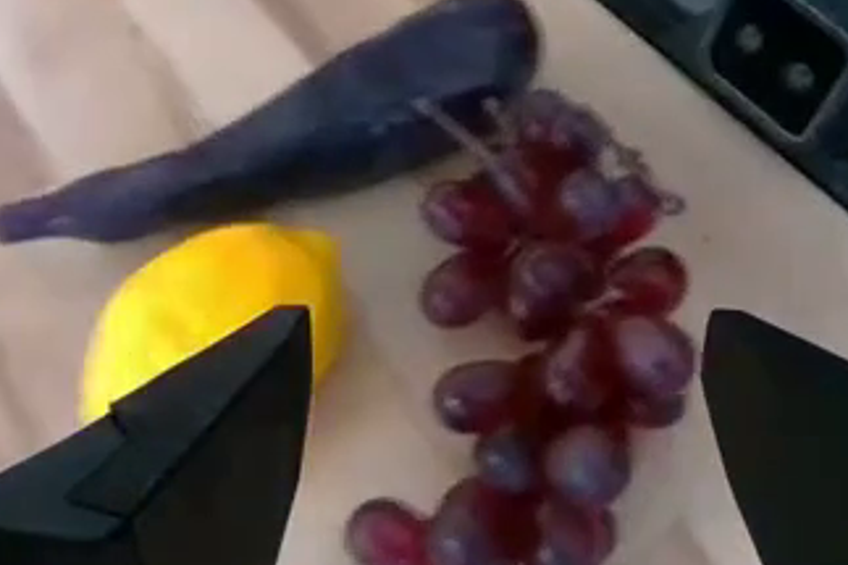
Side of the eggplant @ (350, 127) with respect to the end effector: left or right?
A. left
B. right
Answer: A. left
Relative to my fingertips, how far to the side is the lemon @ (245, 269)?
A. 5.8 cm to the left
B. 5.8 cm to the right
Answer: A. 5.8 cm to the left
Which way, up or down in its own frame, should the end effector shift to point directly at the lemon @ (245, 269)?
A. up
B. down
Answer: B. down
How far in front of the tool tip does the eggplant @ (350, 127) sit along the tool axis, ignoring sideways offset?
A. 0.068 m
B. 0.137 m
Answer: B. 0.137 m
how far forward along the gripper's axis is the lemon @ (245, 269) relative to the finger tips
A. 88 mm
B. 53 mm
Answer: A. 88 mm
